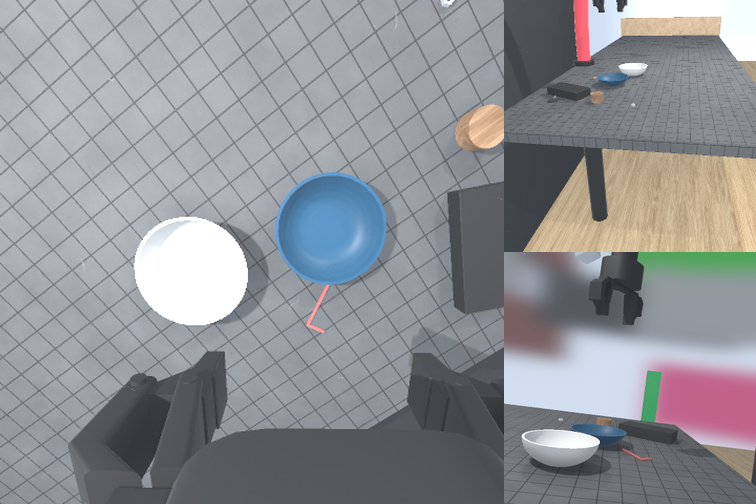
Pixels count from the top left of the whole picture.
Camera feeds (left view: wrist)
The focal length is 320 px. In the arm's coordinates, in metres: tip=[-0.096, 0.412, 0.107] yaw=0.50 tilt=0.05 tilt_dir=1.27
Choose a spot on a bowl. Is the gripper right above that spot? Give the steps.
Bowl: at (330, 228)
Going straight down, the gripper lands at: (295, 260)
Error right in the image ≈ 0.036 m
Error up in the image ≈ 0.030 m
Image right, in the arm's axes = (cos(yaw), sin(yaw)) = (cos(0.50), sin(0.50)) = (0.878, 0.479)
Image up, in the arm's axes = (-sin(yaw), cos(yaw)) = (-0.479, 0.878)
Move = error right × image right + error up × image up = 0.036 × (0.878, 0.479) + 0.030 × (-0.479, 0.878) = (0.017, 0.044) m
Target = tip + move = (-0.096, 0.412) + (0.017, 0.044) = (-0.079, 0.456) m
Length of the move = √(0.017² + 0.044²) = 0.047 m
Lined up (within 0.02 m)? 0.047 ≥ 0.02, so no
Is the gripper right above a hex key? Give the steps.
Hex key: at (314, 311)
Going straight down, the gripper lands at: (295, 260)
Error right in the image ≈ 0.022 m
Error up in the image ≈ -0.059 m
Image right, in the arm's axes = (cos(yaw), sin(yaw)) = (cos(0.50), sin(0.50)) = (0.878, 0.479)
Image up, in the arm's axes = (-sin(yaw), cos(yaw)) = (-0.479, 0.878)
Move = error right × image right + error up × image up = 0.022 × (0.878, 0.479) + (-0.059) × (-0.479, 0.878) = (0.048, -0.041) m
Target = tip + move = (-0.096, 0.412) + (0.048, -0.041) = (-0.048, 0.371) m
Length of the move = √(0.048² + (-0.041)²) = 0.063 m
Lined up (within 0.02 m)? 0.063 ≥ 0.02, so no
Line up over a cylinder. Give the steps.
Cylinder: at (482, 128)
Going straight down, the gripper lands at: (295, 260)
Error right in the image ≈ 0.165 m
Error up in the image ≈ 0.120 m
Image right, in the arm's axes = (cos(yaw), sin(yaw)) = (cos(0.50), sin(0.50)) = (0.878, 0.479)
Image up, in the arm's axes = (-sin(yaw), cos(yaw)) = (-0.479, 0.878)
Move = error right × image right + error up × image up = 0.165 × (0.878, 0.479) + 0.120 × (-0.479, 0.878) = (0.087, 0.184) m
Target = tip + move = (-0.096, 0.412) + (0.087, 0.184) = (-0.009, 0.596) m
Length of the move = √(0.087² + 0.184²) = 0.204 m
Lined up before the move (within 0.02 m)? 0.204 ≥ 0.02, so no
